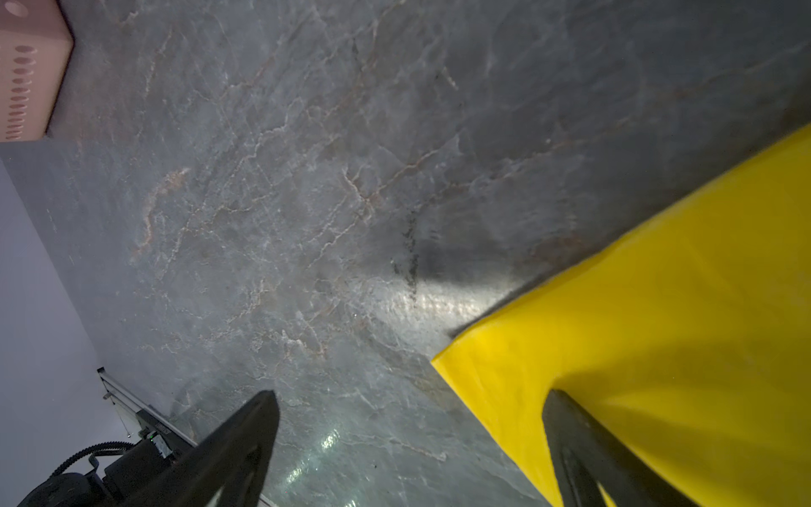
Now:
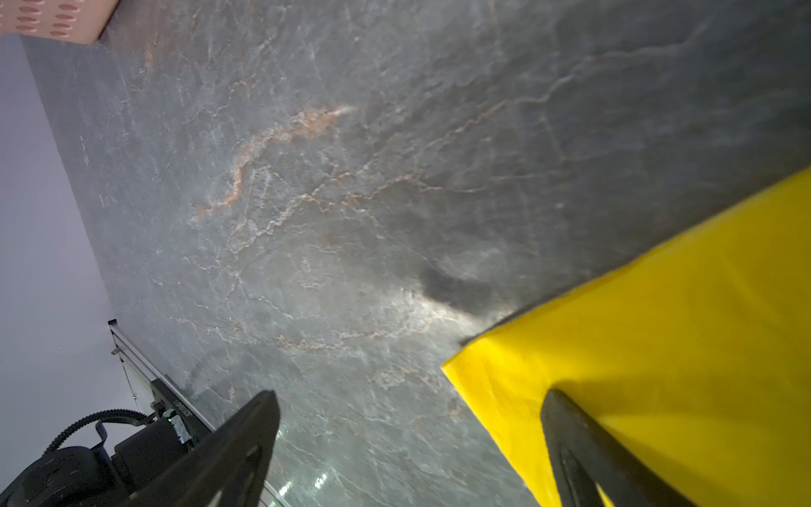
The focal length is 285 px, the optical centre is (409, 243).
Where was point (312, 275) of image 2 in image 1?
[202, 282]
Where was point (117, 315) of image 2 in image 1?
[103, 361]
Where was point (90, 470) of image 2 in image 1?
[84, 488]
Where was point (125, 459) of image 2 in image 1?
[113, 478]
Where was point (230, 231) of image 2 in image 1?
[154, 263]
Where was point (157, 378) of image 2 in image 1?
[142, 409]
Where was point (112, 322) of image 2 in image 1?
[100, 370]
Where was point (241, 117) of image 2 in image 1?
[139, 181]
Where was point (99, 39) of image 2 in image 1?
[46, 134]
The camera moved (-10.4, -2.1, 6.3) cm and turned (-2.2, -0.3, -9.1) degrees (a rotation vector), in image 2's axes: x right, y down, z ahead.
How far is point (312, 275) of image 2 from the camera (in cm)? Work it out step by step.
Match in image 1: (202, 282)
Lens distortion: small
Corrected for the turn = (202, 282) rotated by (2.2, 0.3, 9.1) degrees = (202, 238)
Disparity in x = 202 - 312 = -110 px
Pixels from centre = 202 - 409 = -207 px
Depth = (focal length * move right - pixels from centre * move ahead) / disparity = (285 * (-10.4) - (-207) * 6.3) / (-110) = (-2964 - (-1304.1)) / (-110) = -1659.9 / (-110) = 15.1 cm
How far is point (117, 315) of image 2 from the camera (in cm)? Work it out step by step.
Match in image 1: (103, 361)
Lens distortion: small
Corrected for the turn = (103, 361) rotated by (2.2, 0.3, 9.1) degrees = (96, 299)
Disparity in x = 96 - 117 = -21 px
Pixels from centre = 96 - 409 = -313 px
Depth = (focal length * move right - pixels from centre * move ahead) / disparity = (285 * (-10.4) - (-313) * 6.3) / (-21) = (-2964 - (-1971.9)) / (-21) = -992.1 / (-21) = 47.2 cm
